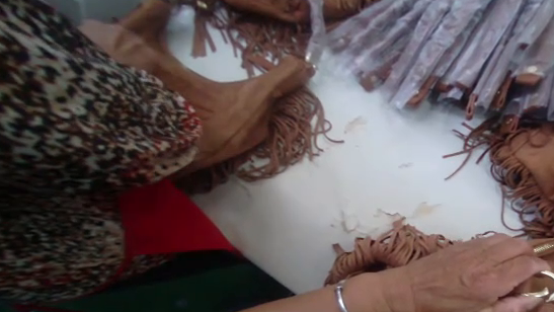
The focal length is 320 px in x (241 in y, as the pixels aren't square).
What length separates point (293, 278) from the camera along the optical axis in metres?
0.415

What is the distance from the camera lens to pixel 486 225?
335mm

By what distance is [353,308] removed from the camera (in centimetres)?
21.0

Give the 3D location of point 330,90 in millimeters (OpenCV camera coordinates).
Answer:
(81, -124, 524)

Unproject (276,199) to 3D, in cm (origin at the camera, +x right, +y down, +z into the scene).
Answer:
(-0.3, 8.1, 48.3)

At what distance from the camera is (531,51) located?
319 millimetres

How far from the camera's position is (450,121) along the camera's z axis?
0.423 metres

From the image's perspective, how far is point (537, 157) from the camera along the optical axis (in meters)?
0.305

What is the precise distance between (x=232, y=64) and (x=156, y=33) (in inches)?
4.57

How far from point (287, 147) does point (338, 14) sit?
256 mm

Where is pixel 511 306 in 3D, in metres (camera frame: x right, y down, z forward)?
(0.153, 0.132, 0.160)

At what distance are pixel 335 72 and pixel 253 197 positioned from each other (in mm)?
267

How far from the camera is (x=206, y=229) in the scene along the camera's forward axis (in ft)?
1.521

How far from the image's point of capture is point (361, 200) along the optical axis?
1.387ft

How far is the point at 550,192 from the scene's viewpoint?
11.23 inches

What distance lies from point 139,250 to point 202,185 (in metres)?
0.151

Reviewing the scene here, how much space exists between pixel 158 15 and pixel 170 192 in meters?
0.363
